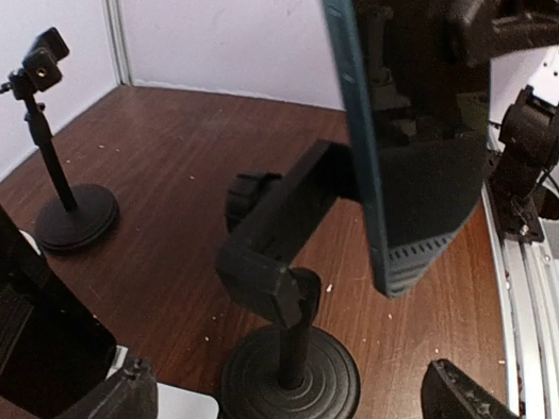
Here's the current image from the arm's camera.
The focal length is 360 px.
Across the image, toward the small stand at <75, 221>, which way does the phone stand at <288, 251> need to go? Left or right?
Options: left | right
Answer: left
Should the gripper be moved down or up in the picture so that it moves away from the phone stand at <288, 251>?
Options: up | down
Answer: down
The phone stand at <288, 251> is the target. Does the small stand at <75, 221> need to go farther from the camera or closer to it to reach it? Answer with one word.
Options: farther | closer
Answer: closer
